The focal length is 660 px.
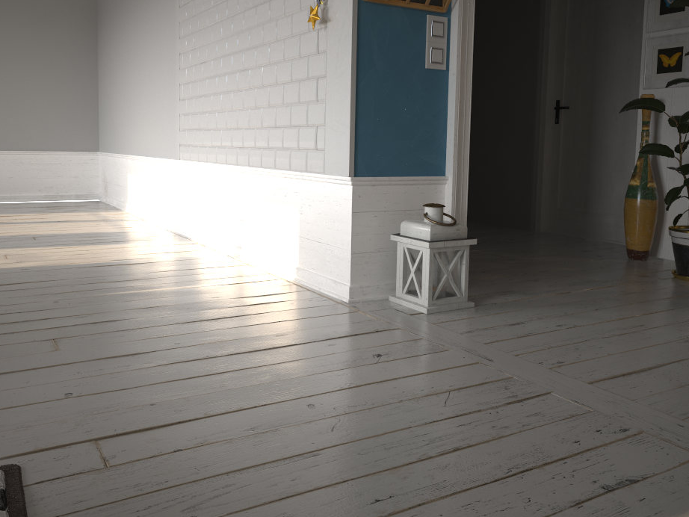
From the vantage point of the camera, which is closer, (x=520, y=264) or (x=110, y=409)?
(x=110, y=409)

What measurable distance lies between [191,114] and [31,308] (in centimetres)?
241

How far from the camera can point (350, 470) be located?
1.56 metres

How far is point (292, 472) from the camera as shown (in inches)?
60.9

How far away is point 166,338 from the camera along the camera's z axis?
8.33ft

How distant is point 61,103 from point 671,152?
6.76m

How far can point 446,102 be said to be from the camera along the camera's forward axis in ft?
10.8

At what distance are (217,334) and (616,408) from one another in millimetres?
1440

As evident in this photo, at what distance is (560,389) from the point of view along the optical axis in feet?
6.87

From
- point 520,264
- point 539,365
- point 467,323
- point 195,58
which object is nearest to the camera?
point 539,365

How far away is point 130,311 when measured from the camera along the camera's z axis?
9.54 ft

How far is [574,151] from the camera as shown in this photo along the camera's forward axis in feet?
18.5

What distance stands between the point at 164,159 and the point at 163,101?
0.51 meters

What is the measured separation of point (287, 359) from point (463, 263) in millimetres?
1116

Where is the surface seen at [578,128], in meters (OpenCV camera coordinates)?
(1.99, -1.11, 5.58)

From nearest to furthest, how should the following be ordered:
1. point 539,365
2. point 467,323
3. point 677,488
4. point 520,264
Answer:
1. point 677,488
2. point 539,365
3. point 467,323
4. point 520,264

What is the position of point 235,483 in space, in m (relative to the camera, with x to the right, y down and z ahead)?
(-0.24, 0.49, 1.49)

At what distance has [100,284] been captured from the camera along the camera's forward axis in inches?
135

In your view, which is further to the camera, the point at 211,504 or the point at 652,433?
the point at 652,433

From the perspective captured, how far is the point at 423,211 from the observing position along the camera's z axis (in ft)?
10.9

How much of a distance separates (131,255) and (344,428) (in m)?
2.89

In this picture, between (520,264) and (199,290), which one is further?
(520,264)

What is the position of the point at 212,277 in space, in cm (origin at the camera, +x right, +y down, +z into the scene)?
(-73, 10, 366)
